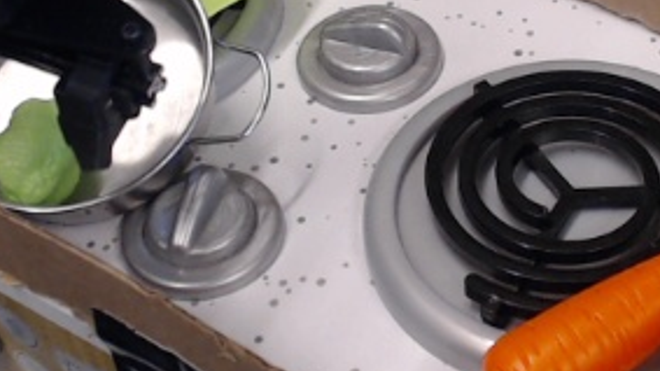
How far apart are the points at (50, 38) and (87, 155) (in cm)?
5.4
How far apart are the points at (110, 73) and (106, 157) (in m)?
0.040
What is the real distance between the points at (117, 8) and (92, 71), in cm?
2.0
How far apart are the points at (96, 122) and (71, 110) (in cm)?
0.8
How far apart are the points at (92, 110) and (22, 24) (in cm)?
3.1
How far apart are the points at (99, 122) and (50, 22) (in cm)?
3.3
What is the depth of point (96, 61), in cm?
39.0
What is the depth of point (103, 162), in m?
0.425
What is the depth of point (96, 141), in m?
0.410
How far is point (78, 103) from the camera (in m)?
0.394
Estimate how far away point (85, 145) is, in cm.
41.7
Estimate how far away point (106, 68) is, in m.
0.390
